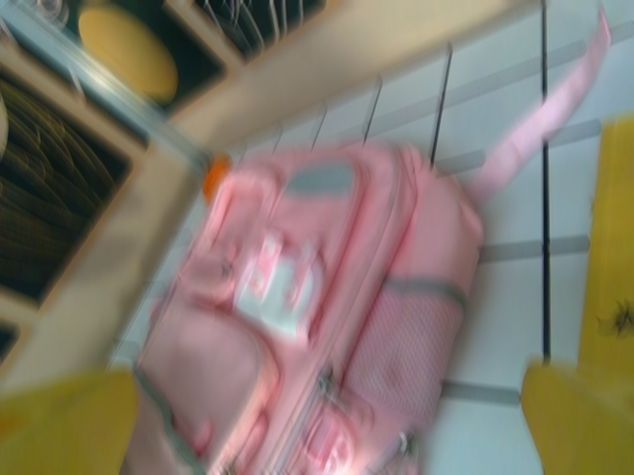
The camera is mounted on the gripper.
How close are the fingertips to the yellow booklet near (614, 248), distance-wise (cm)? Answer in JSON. {"estimate_cm": 20.4}
